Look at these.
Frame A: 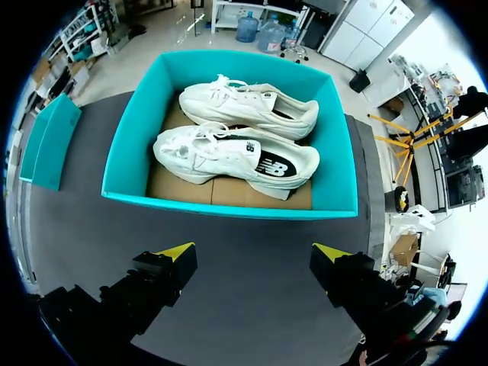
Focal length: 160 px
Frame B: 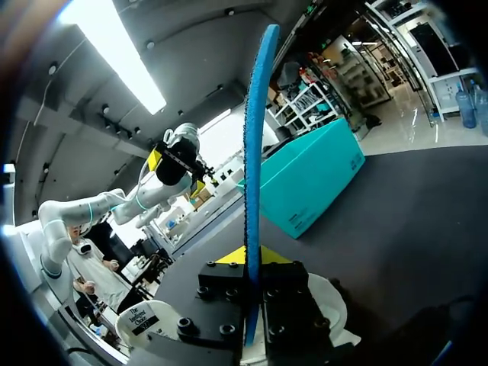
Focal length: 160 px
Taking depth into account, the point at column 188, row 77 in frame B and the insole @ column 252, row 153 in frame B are 412.7 cm apart.
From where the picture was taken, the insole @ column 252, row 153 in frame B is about 7.1 cm away.
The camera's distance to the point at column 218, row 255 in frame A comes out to 28.7 cm.
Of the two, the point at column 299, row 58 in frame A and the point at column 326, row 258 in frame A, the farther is the point at column 299, row 58 in frame A.
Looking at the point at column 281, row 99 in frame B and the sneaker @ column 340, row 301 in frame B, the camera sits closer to the sneaker @ column 340, row 301 in frame B.
